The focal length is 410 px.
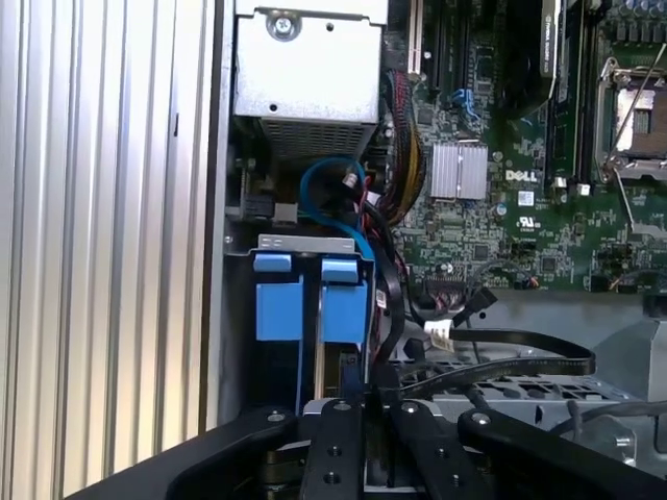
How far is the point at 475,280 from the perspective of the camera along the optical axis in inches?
13.00

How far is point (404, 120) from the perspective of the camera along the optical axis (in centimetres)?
24.8

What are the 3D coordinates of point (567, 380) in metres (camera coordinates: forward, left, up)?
(0.298, -0.171, -0.092)

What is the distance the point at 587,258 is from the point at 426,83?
19.5cm

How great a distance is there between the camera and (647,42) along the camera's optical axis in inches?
13.08

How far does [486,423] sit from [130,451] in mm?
338

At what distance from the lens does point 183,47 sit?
0.336 meters

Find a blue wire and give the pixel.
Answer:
(305,188)

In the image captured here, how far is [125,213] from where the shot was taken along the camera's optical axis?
33.5cm

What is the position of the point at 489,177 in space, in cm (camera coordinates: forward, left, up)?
(32.9, -12.4, 6.2)

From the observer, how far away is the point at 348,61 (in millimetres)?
178

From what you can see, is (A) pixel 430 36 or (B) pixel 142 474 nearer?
(B) pixel 142 474

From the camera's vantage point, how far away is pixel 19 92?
0.327 m

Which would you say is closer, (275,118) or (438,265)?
(275,118)

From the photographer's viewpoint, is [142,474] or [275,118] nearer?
[142,474]

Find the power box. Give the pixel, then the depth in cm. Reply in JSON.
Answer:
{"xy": [304, 74], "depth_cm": 17.7}

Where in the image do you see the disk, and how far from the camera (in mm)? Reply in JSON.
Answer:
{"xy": [343, 315], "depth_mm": 189}

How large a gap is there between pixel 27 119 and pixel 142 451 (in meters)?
0.287

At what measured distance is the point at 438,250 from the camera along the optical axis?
0.328m

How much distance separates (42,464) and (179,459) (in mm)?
346
